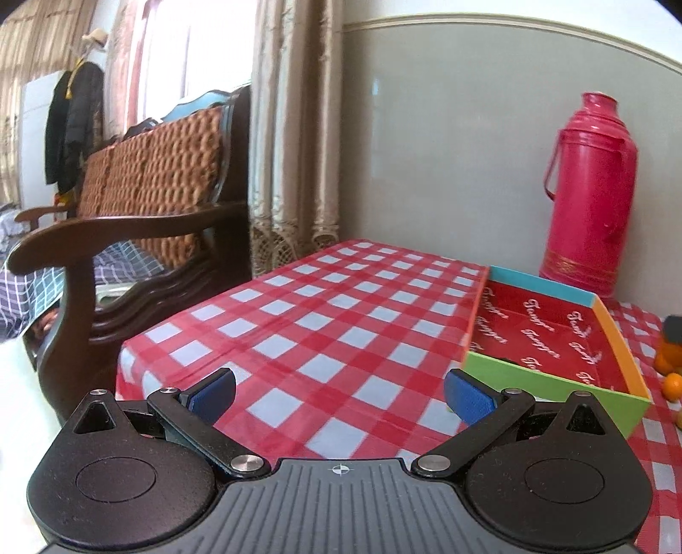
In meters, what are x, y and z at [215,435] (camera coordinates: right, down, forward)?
(-0.031, 0.035, 0.070)

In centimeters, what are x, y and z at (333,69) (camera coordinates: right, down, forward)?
(-1.4, -48.2, 55.6)

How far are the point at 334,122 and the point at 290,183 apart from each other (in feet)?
0.55

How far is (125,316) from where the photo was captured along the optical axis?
547 millimetres

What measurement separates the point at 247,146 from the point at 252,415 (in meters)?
0.69

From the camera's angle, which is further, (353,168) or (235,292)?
(353,168)

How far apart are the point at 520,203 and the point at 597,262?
21.2cm

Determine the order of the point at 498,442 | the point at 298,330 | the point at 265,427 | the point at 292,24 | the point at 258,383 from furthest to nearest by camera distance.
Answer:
the point at 292,24
the point at 298,330
the point at 258,383
the point at 265,427
the point at 498,442

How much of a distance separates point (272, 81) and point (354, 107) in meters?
0.20

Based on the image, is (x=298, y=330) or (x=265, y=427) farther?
(x=298, y=330)

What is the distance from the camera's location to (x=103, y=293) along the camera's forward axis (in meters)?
0.57

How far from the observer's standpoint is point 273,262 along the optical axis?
0.69 metres

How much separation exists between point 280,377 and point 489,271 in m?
0.30

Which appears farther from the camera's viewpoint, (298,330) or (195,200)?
(195,200)

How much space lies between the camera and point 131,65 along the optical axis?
3.672ft

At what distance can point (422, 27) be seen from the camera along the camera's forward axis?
0.49 meters

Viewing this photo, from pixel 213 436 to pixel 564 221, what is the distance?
20.24 inches

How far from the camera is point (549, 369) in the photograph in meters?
0.27

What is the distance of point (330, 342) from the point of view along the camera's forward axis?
31.1cm

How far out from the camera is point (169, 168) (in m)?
0.81

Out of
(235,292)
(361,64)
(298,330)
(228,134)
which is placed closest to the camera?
(298,330)

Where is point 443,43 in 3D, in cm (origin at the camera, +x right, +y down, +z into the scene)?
(21.5, -52.9, 48.5)

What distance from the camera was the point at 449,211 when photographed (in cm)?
60.9
